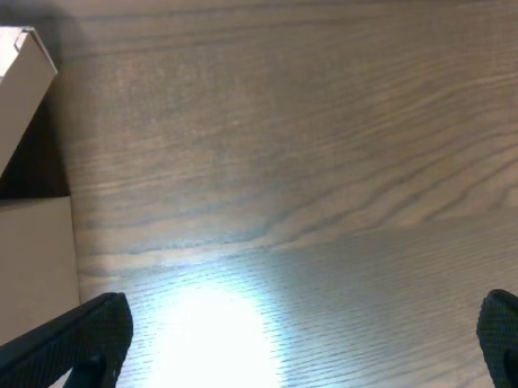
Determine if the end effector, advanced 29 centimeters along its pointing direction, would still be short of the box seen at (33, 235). no
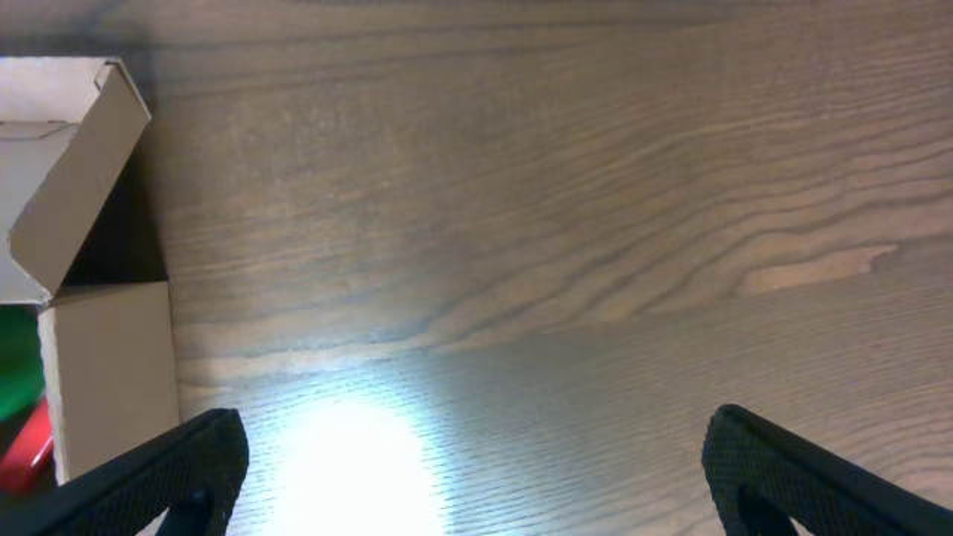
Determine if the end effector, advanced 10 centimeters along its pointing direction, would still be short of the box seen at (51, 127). yes
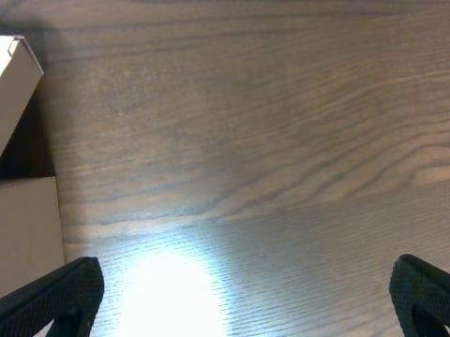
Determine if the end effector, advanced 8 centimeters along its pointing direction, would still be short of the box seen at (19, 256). yes
